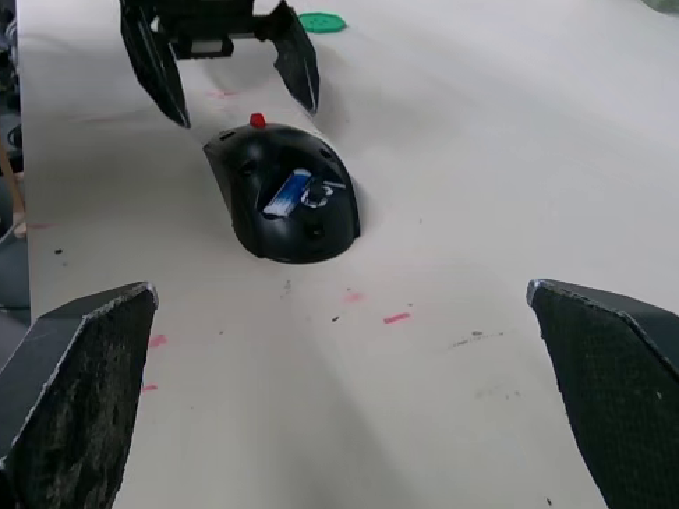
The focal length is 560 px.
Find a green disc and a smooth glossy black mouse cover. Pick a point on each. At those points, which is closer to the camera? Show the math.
Green disc: at (317, 23), depth ~ 52.6 cm
Smooth glossy black mouse cover: at (286, 187), depth ~ 26.7 cm
Depths: 26.7 < 52.6
Answer: smooth glossy black mouse cover
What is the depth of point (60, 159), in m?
0.333
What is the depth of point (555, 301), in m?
0.093
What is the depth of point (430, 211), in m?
0.302
